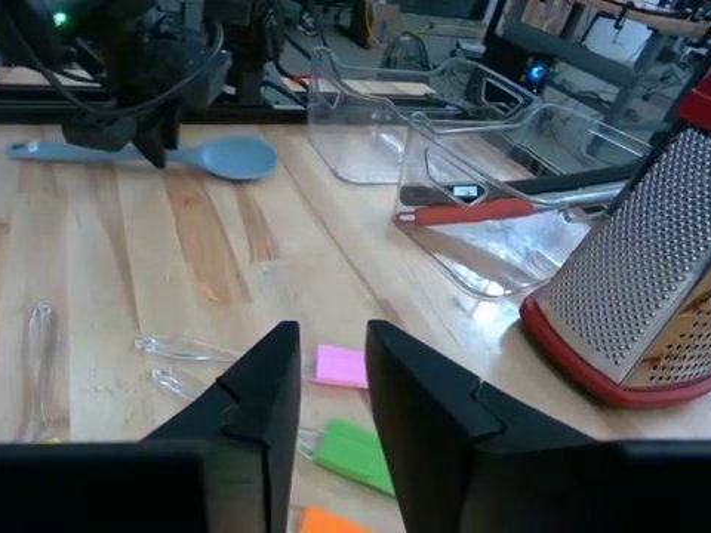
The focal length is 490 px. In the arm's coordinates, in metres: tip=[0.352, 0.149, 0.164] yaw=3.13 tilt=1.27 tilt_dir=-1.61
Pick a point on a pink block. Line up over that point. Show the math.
Pink block: pixel (342, 367)
Going straight down, the gripper lands: below the image
Gap right in the image ≈ 0.036 m
Gap up in the image ≈ 0.145 m
Image right, in the arm's axes = (cos(yaw), sin(yaw)) = (cos(3.13), sin(3.13)) = (-1.000, 0.012)
Image up, in the arm's axes = (-sin(yaw), cos(yaw)) = (-0.012, -1.000)
Move = gap right × image right + gap up × image up = 0.036 × (-1.000, 0.012) + 0.145 × (-0.012, -1.000) = (-0.038, -0.145) m
Goal = tip + move = (0.352, 0.149) + (-0.038, -0.145) = (0.314, 0.004) m
Length of the move = √((-0.038)² + (-0.145)²) = 0.150 m
Lined up already (within 0.02 m)? 0.150 ≥ 0.02, so no
